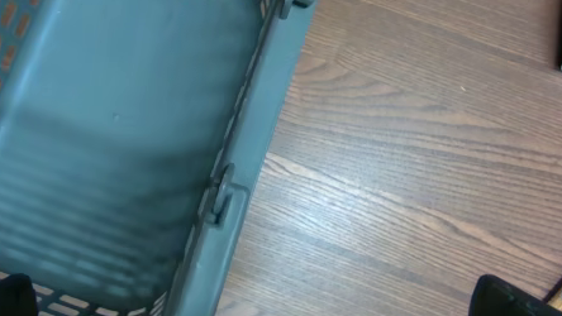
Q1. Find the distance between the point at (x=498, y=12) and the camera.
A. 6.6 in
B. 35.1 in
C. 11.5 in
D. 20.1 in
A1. D

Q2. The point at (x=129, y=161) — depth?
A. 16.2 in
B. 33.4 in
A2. A

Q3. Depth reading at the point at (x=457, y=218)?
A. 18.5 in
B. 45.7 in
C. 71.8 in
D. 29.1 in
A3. A

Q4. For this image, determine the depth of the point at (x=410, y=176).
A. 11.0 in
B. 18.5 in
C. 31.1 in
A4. B

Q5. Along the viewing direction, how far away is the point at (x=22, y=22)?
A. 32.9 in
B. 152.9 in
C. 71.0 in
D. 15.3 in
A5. D

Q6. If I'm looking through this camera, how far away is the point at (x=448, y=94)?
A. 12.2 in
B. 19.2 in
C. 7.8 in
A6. B

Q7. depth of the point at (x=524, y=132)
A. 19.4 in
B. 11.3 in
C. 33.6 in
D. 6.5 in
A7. A

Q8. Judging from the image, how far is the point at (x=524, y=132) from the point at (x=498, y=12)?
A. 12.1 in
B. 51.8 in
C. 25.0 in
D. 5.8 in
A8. D

